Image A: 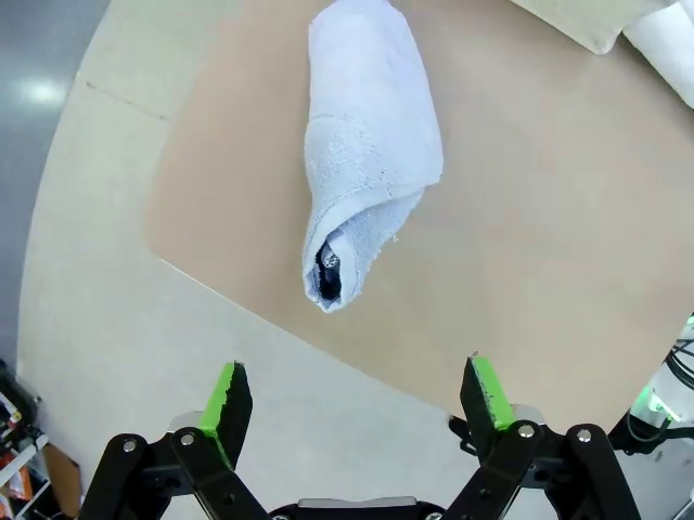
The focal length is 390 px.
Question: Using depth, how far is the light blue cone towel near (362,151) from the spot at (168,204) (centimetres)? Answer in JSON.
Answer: {"result_cm": 25.1}

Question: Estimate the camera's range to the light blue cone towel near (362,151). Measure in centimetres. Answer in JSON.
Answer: {"result_cm": 18.0}

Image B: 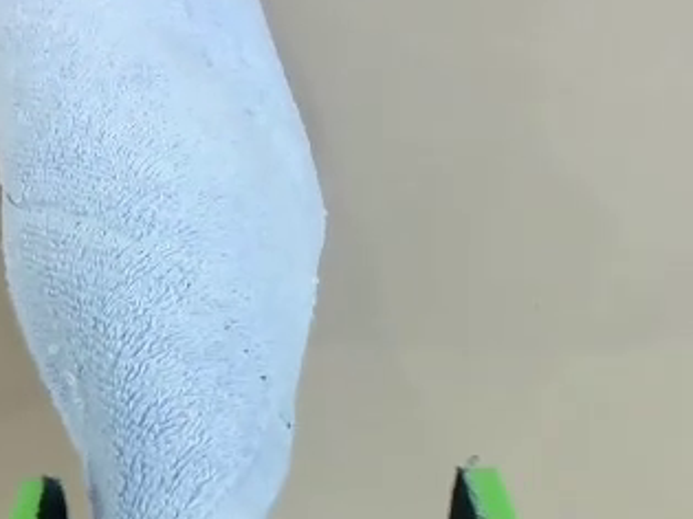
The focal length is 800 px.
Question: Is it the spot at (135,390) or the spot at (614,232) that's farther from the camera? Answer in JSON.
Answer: {"result": "spot at (614,232)"}

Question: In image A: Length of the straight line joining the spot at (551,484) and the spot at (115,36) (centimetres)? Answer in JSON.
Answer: {"result_cm": 166.7}

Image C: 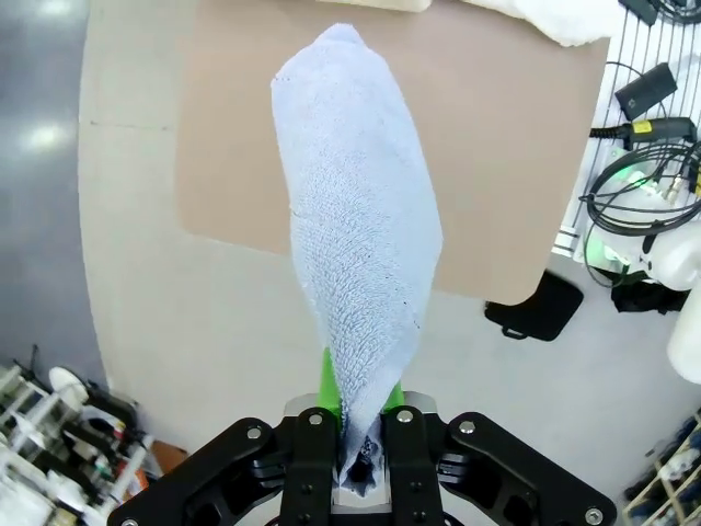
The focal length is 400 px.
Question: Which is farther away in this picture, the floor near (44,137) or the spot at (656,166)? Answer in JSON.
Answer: {"result": "floor near (44,137)"}

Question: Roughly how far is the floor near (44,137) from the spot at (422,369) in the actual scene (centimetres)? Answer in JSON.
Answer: {"result_cm": 218.3}

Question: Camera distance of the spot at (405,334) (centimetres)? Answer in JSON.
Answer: {"result_cm": 13.2}

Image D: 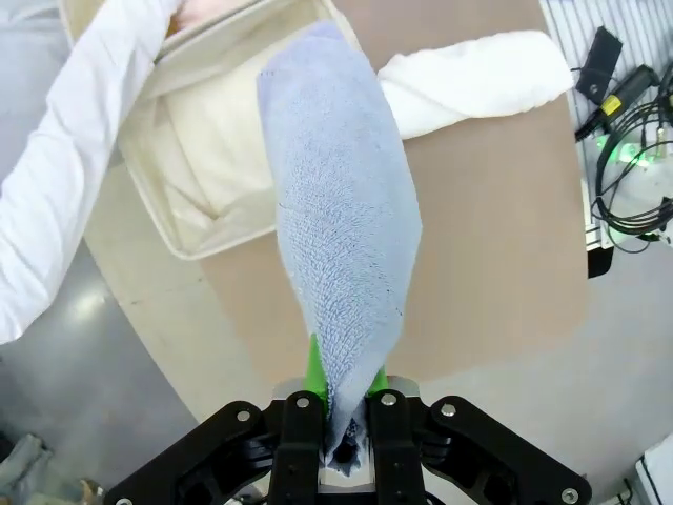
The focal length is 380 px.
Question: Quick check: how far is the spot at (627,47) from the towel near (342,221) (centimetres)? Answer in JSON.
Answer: {"result_cm": 77.5}

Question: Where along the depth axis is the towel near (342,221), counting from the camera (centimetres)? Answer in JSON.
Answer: {"result_cm": 14.0}

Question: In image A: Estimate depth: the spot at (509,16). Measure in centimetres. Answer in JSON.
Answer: {"result_cm": 28.3}

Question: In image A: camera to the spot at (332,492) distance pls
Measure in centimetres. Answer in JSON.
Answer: {"result_cm": 152.2}

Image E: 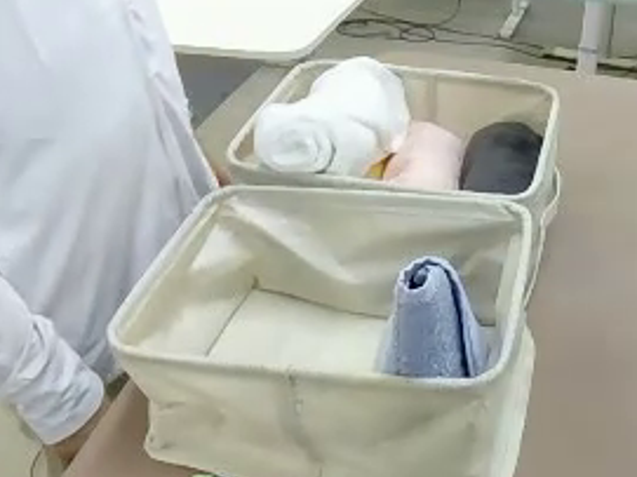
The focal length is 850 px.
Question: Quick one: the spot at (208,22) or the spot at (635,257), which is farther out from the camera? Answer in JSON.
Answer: {"result": "spot at (208,22)"}

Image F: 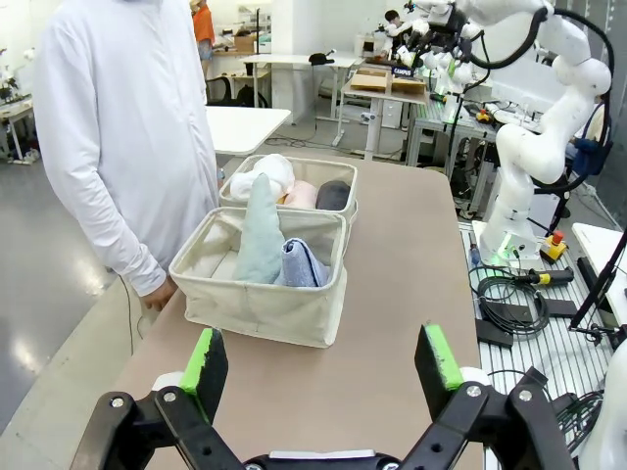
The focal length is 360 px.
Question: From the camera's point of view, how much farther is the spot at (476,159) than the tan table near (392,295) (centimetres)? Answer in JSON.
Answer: {"result_cm": 205.8}

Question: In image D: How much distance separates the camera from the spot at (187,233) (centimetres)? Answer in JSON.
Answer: {"result_cm": 45.7}

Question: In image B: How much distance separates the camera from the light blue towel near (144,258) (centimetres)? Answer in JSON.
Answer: {"result_cm": 14.3}

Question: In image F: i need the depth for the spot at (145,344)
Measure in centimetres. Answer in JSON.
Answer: {"result_cm": 57.1}

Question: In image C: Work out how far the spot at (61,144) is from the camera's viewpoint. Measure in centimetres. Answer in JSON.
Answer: {"result_cm": 148.0}

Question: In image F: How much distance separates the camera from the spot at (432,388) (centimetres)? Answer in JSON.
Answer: {"result_cm": 11.5}

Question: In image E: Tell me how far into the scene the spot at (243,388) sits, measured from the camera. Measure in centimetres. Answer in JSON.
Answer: {"result_cm": 55.6}

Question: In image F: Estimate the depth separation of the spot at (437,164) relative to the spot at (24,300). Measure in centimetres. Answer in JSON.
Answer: {"result_cm": 147.8}

